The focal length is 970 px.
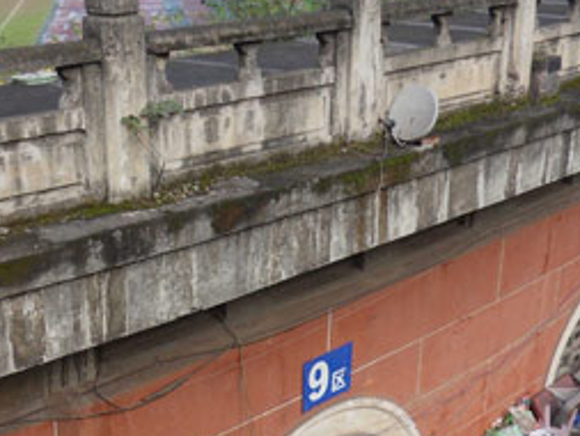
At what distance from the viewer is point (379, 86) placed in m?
6.33

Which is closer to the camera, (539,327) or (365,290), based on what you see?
(365,290)

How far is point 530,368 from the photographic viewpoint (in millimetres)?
9359

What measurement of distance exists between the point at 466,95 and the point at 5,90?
3.60 metres

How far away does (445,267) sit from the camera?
764 cm

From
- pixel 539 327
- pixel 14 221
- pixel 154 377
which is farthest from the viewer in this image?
pixel 539 327

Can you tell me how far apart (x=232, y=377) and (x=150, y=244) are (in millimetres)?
1670

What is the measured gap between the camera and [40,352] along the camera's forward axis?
4.43 metres

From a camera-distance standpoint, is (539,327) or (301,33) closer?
(301,33)

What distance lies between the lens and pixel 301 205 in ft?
18.0

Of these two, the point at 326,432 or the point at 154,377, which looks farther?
the point at 326,432

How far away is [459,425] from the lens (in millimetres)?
8489

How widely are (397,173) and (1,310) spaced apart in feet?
9.06

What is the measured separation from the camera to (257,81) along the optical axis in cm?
563

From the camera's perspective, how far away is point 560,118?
7400 mm

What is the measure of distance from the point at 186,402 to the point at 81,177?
5.55 ft

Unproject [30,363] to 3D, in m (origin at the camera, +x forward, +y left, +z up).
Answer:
(4.40, 1.19, -0.67)

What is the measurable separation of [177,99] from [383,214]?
162cm

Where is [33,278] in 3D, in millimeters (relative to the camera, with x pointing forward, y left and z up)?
(4311, 1152, -273)

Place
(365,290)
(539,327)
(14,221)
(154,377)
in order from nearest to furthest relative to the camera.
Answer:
(14,221) < (154,377) < (365,290) < (539,327)

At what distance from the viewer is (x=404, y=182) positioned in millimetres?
6161

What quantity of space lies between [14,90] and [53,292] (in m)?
3.73

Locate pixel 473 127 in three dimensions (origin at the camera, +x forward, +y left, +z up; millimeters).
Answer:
(6868, -1281, 626)
